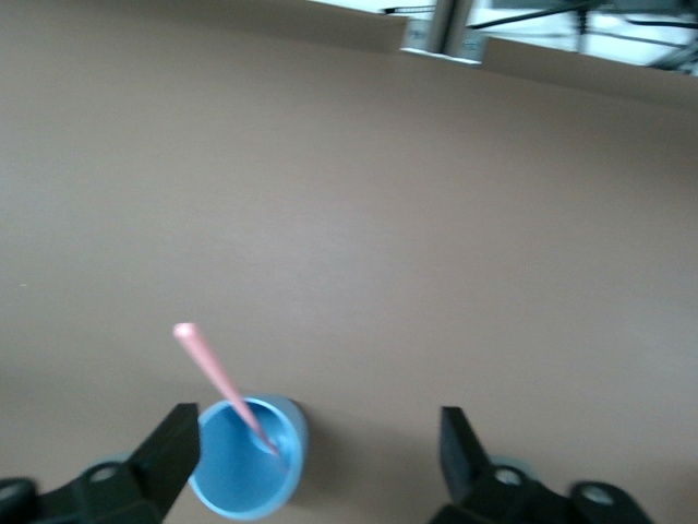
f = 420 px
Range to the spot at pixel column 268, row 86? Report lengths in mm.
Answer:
447 millimetres
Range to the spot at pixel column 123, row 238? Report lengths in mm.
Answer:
425 millimetres
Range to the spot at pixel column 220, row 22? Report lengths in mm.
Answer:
461 millimetres
